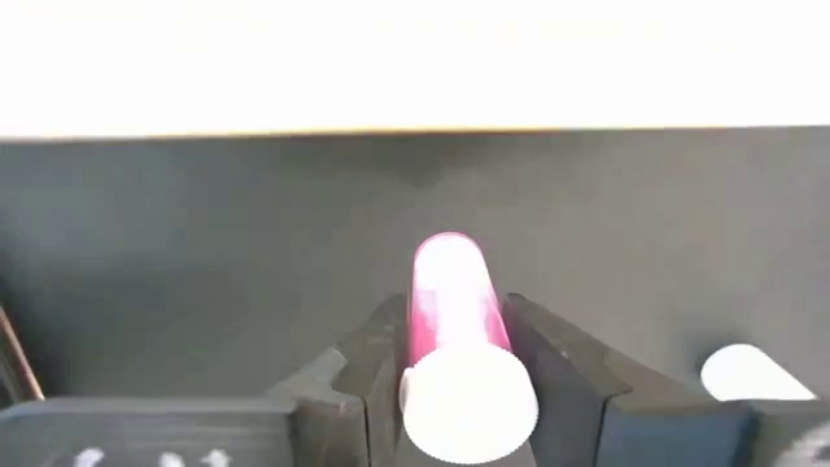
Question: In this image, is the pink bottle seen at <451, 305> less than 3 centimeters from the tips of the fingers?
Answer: yep

